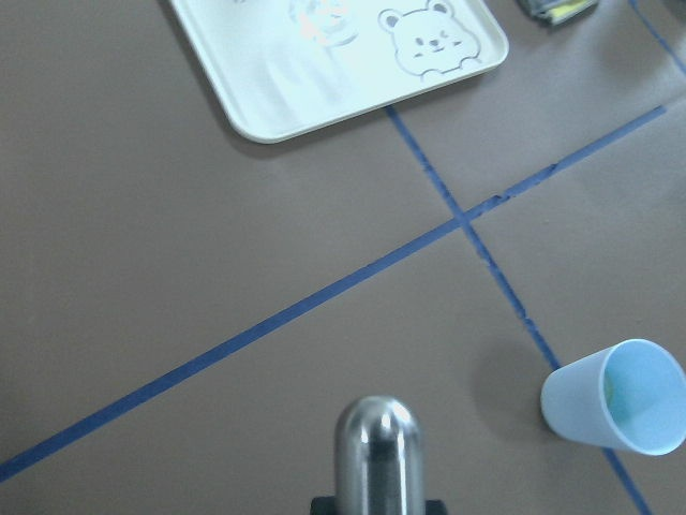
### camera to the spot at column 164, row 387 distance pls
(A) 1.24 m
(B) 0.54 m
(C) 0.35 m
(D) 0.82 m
(C) 0.35 m

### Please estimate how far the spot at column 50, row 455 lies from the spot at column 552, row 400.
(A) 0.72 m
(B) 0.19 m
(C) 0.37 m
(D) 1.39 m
(C) 0.37 m

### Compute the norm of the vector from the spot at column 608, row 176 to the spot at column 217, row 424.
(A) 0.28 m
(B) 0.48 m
(B) 0.48 m

